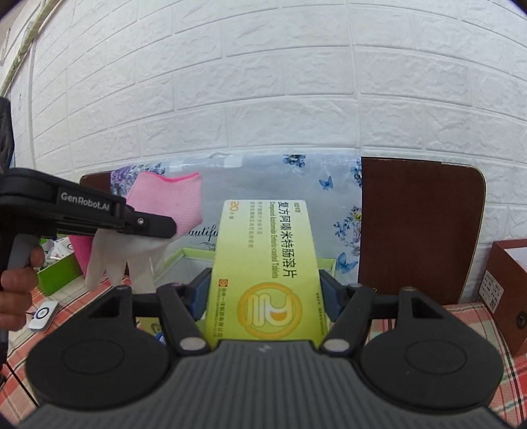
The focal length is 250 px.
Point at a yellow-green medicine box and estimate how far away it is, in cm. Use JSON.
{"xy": [267, 264], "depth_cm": 13.3}
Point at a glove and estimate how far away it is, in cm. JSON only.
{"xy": [168, 201], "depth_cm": 20.5}
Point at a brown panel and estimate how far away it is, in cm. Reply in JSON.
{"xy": [418, 228], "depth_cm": 31.1}
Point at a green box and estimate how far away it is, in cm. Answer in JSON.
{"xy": [59, 274], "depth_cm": 45.1}
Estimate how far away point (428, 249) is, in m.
0.315
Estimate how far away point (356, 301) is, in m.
0.080
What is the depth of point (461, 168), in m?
0.265
